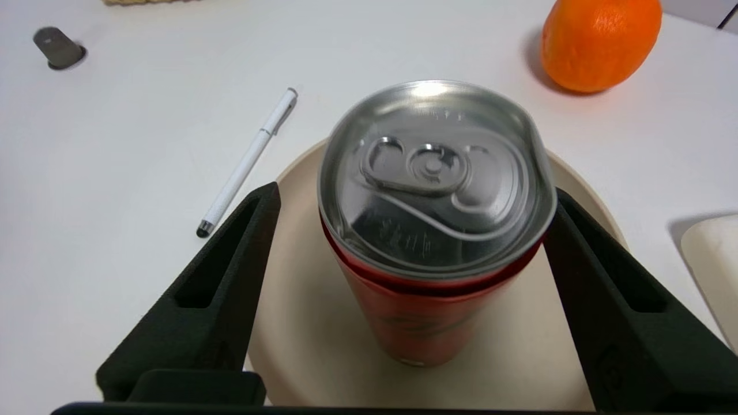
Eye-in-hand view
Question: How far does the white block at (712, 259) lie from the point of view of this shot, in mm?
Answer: The depth is 214 mm.

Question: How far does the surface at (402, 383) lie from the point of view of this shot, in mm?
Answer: The depth is 207 mm.

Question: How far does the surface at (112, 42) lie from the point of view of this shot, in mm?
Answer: The depth is 377 mm.

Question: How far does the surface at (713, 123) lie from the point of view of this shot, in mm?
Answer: The depth is 293 mm.

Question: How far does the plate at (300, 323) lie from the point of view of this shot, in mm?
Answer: The depth is 223 mm.

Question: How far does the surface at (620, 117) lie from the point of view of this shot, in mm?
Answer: The depth is 300 mm.

